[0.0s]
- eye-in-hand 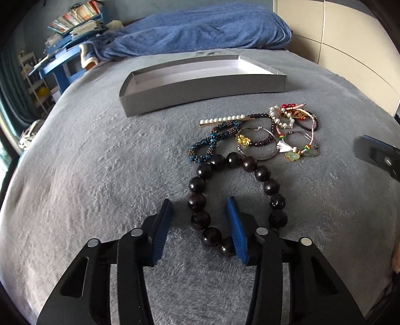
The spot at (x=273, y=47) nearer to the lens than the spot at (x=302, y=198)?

No

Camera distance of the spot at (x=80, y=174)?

I'd say 0.146 m.

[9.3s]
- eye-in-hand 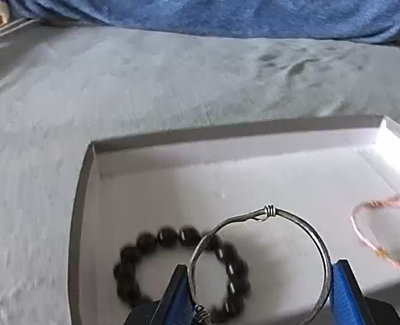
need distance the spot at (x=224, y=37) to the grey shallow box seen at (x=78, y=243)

Just about 0.712 m.

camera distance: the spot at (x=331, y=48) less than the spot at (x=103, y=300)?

No

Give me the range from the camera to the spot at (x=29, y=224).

That's 0.261 m.

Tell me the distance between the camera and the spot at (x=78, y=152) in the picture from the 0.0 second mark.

Close to 0.173 m.

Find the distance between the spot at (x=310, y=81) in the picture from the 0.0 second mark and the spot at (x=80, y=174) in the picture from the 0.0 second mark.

~0.570 m

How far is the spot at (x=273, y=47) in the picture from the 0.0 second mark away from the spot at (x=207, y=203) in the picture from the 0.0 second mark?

About 1.088 m, straight-line.

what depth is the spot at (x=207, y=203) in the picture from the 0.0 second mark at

That's 0.118 m.

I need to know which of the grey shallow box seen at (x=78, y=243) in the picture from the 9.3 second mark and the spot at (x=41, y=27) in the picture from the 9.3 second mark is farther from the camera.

The spot at (x=41, y=27) in the picture from the 9.3 second mark, it's more distant.

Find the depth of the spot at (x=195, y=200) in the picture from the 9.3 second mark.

It's 0.285 m away.

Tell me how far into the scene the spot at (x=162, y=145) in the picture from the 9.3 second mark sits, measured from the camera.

It's 0.311 m away.

